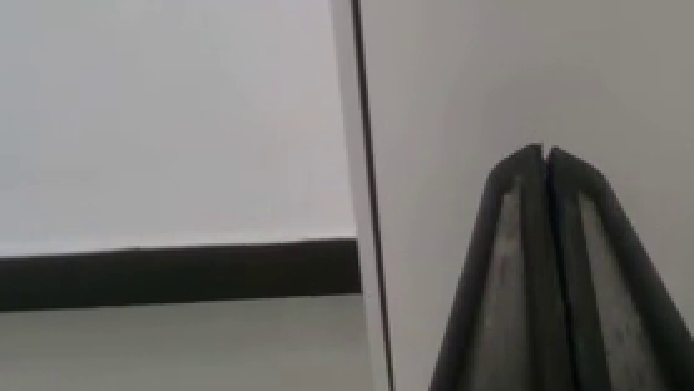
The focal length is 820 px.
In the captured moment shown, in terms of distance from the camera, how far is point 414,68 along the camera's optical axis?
41.8 centimetres

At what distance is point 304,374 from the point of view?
85.8cm

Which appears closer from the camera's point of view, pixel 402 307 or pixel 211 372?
pixel 402 307

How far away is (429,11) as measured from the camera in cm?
39.9

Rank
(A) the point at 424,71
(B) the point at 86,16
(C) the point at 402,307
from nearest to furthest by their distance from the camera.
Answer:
(A) the point at 424,71
(C) the point at 402,307
(B) the point at 86,16

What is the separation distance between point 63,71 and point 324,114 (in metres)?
0.23

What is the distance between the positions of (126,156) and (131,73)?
3.66 inches

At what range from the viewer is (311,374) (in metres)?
0.86

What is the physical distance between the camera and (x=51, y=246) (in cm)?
91.1

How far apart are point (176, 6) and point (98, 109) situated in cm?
13.5

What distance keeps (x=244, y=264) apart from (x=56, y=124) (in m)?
0.23

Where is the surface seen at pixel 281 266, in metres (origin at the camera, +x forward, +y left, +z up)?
(0.908, 0.066, -0.077)

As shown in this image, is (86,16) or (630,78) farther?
(86,16)

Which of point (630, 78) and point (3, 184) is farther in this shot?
point (3, 184)

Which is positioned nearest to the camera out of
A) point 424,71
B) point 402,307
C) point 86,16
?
point 424,71

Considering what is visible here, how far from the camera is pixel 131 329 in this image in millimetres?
926

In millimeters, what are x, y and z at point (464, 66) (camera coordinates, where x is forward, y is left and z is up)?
(418, -61, 66)

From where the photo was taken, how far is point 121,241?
90.3cm

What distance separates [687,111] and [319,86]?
1.333 feet

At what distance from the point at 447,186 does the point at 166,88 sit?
403 millimetres

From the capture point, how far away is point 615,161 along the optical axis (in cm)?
45.8

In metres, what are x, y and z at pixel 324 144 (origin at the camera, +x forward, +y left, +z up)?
(0.821, 0.019, 0.050)

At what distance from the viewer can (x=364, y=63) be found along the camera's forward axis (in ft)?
1.36
